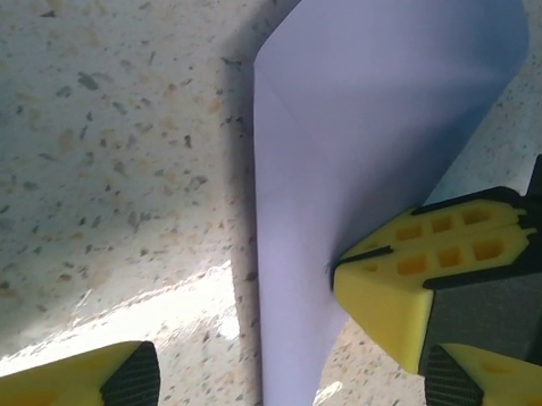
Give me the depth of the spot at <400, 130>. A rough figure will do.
6 in.
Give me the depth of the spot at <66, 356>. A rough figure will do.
4 in.
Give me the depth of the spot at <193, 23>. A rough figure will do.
5 in.
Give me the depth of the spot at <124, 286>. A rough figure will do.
5 in.
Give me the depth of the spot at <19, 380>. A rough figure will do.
3 in.
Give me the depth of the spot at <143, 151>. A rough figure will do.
5 in.
